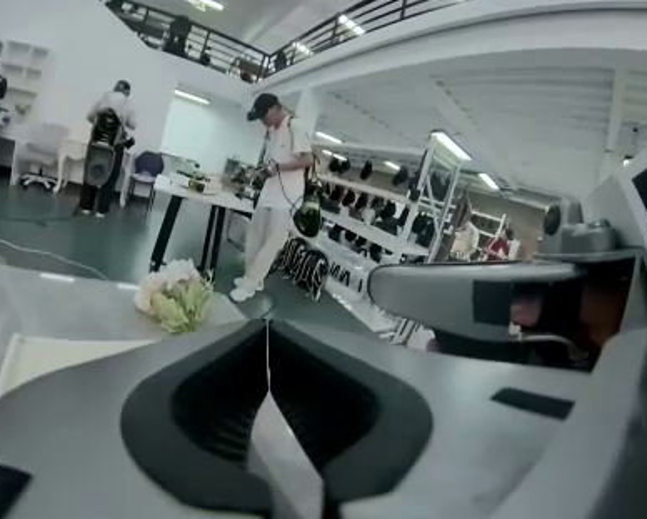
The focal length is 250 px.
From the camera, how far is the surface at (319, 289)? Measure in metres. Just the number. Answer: 2.611
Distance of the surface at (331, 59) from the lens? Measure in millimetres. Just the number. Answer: 2628
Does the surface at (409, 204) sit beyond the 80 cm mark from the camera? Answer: Yes
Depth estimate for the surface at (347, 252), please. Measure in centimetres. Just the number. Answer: 311.6
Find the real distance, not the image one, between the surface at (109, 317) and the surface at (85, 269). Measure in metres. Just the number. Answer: 1.692
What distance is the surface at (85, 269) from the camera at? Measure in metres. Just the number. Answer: 1.364
